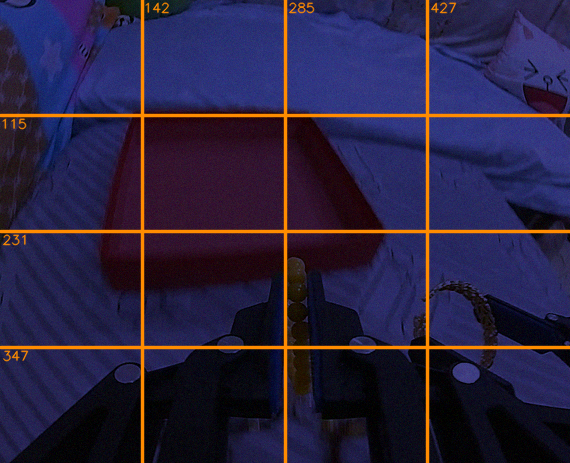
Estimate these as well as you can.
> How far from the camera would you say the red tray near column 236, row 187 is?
About 369 mm
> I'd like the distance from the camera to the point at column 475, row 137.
About 529 mm
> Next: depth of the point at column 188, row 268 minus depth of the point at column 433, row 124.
About -283 mm
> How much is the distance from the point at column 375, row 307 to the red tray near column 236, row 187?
About 196 mm
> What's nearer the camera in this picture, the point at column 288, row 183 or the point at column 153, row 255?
The point at column 153, row 255
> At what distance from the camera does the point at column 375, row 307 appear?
About 283 mm
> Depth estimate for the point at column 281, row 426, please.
About 204 mm
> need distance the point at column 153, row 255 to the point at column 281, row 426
About 149 mm
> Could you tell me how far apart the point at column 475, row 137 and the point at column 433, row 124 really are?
About 91 mm
